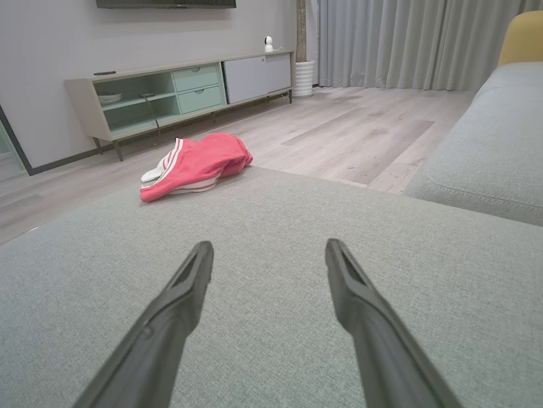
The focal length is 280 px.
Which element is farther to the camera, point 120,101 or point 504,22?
point 504,22

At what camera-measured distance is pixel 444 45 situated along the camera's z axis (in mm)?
3036

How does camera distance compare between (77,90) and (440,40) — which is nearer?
(77,90)

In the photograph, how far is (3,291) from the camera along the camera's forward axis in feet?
0.97

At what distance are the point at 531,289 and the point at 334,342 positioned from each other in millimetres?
169

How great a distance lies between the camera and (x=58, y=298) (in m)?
0.27

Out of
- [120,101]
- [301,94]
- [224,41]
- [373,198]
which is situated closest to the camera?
[373,198]

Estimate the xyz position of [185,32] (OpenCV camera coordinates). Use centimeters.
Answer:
(-70.3, -139.8, 234.9)

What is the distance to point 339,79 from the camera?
3886mm

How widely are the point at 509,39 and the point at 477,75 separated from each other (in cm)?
95.1

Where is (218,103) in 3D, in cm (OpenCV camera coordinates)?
(-44.0, -82.4, 236.5)

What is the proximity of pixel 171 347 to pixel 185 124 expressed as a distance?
2711 millimetres

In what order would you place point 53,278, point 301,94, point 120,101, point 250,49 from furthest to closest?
point 301,94, point 250,49, point 120,101, point 53,278

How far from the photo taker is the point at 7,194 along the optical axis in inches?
60.32

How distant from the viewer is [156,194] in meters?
0.43

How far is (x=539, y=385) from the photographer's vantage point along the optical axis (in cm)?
15.1

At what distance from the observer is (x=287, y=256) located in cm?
27.6

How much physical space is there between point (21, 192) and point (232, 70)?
1720 mm

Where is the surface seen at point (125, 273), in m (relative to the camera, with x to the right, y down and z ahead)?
(-0.155, 0.073, 0.286)

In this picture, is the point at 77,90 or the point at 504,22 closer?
the point at 77,90

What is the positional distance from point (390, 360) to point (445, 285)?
0.21m

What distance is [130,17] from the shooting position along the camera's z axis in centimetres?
200.2

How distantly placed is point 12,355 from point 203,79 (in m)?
2.27
